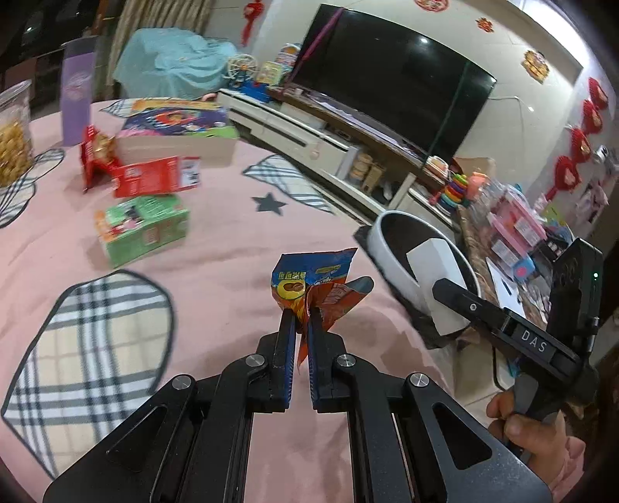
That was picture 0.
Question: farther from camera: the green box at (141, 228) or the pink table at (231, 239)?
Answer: The pink table.

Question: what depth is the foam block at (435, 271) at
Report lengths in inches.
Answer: 6.7 in.

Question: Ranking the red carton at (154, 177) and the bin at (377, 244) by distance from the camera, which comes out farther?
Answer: The bin.

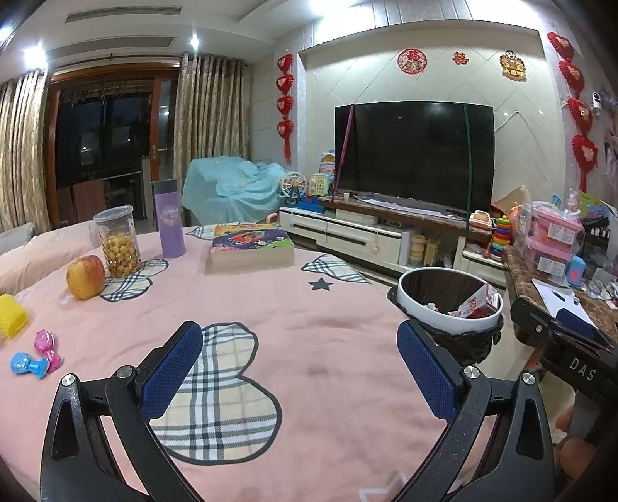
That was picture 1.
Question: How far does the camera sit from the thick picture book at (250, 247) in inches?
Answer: 19.2 in.

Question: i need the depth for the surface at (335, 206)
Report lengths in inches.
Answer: 67.6 in.

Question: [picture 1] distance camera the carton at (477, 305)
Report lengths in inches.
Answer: 11.4 in.

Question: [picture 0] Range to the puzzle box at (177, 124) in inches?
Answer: 11.0 in.

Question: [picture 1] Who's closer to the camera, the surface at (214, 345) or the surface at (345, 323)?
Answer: The surface at (214, 345).

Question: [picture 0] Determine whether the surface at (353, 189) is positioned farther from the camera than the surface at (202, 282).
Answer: Yes.

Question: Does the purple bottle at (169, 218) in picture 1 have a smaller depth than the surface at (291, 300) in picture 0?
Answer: No.

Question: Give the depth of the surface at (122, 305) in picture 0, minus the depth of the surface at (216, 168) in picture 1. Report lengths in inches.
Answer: -81.8 in.

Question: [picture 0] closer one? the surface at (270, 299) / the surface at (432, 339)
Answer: The surface at (270, 299).

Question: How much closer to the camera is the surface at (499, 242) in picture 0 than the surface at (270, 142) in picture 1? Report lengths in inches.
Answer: 77.0 in.

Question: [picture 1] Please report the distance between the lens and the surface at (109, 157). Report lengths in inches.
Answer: 96.0 in.

